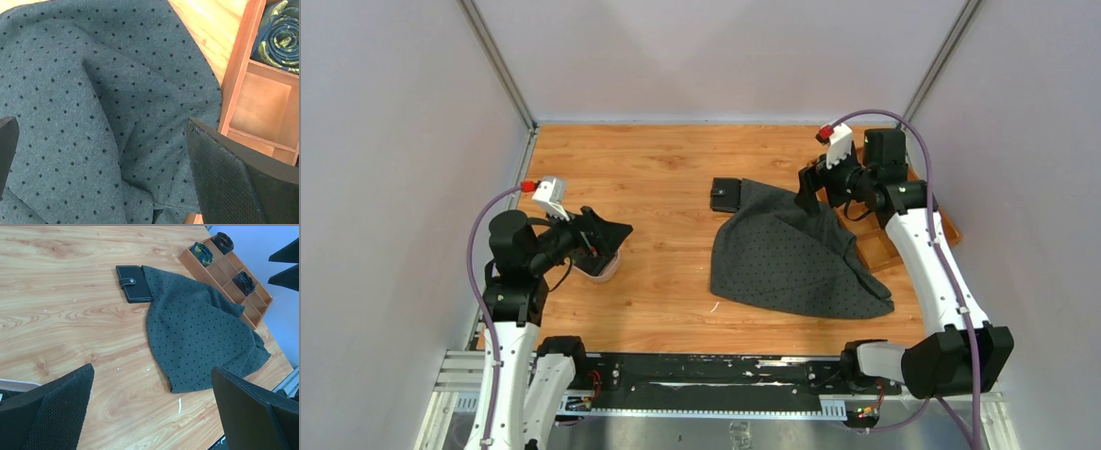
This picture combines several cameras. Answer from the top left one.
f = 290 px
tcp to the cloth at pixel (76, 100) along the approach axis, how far about 0.101 metres
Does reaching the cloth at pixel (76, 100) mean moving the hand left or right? left
